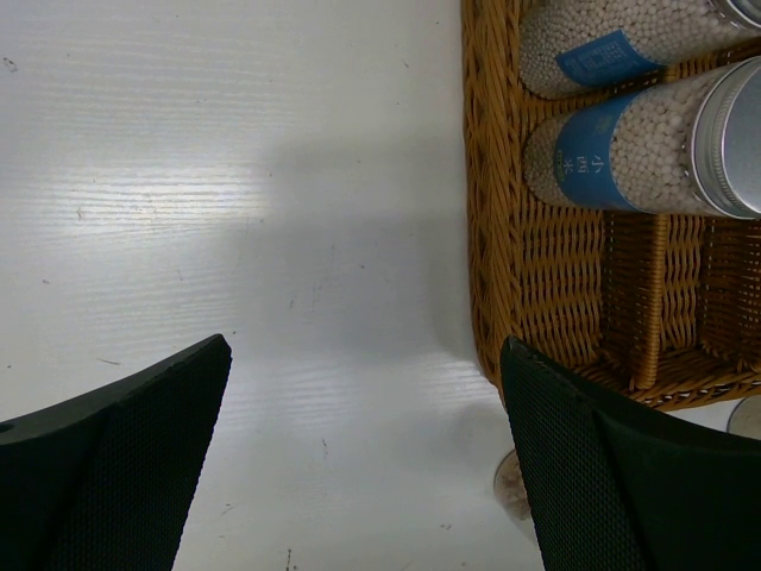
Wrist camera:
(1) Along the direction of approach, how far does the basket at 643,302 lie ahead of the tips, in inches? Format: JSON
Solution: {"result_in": 3.8}
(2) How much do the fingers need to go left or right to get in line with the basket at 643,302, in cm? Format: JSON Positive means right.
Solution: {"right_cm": 17.0}
